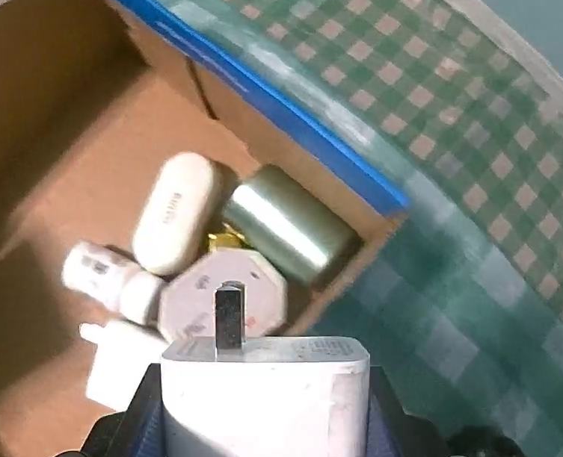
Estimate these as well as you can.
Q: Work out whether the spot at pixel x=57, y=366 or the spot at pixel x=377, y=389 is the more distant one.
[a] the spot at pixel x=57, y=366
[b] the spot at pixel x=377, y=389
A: a
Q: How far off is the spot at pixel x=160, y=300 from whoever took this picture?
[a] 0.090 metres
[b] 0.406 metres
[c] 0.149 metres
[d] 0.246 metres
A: d
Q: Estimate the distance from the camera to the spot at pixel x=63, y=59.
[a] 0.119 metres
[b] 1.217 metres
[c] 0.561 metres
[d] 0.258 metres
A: d
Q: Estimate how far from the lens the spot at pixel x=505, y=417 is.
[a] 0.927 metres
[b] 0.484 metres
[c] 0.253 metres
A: c
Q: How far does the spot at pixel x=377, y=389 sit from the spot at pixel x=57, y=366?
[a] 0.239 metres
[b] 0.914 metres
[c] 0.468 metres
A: a
